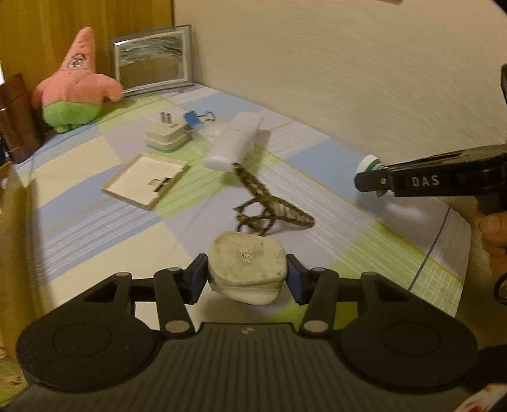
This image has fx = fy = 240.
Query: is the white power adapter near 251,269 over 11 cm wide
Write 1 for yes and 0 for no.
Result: 0
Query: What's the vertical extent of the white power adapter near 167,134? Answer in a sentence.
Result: The white power adapter near 167,134 rises 3.5 cm from the work surface.
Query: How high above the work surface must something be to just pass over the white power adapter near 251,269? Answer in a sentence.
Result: Measured up from the work surface, the highest point of the white power adapter near 251,269 is at 6.2 cm.
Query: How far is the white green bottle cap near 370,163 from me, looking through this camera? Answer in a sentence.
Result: As far as I can tell, the white green bottle cap near 370,163 is 20.0 cm from the camera.
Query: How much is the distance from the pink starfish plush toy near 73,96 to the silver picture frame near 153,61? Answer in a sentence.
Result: The distance separating the pink starfish plush toy near 73,96 and the silver picture frame near 153,61 is roughly 21.9 cm.
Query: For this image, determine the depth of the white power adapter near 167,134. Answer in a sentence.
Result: The white power adapter near 167,134 has a depth from the camera of 31.2 cm.
